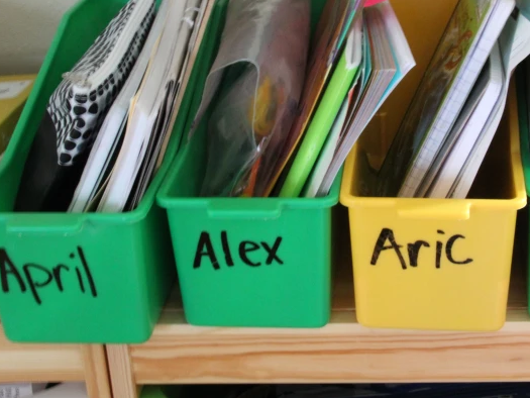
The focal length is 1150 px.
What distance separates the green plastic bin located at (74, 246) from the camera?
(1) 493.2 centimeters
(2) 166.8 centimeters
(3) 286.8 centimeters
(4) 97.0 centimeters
4
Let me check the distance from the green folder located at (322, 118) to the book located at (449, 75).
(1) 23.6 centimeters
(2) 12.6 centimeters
2
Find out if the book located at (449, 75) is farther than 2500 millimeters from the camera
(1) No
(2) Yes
1
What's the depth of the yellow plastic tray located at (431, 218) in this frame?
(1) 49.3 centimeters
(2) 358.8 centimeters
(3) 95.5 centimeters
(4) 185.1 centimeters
3
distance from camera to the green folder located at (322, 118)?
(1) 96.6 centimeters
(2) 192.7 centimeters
1
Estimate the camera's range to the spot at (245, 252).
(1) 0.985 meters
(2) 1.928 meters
1
